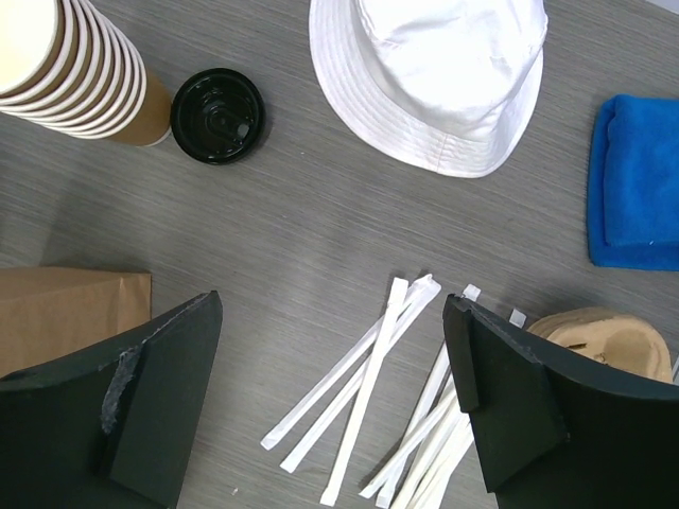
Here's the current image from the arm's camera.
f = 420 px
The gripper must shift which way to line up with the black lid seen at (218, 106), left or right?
left
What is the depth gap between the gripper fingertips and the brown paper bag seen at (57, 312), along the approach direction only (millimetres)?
59 millimetres
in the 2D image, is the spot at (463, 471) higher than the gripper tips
no
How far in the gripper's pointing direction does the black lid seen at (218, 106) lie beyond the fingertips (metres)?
0.284 metres
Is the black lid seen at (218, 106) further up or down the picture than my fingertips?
up
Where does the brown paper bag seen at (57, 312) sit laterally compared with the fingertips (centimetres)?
left: 18.1 centimetres
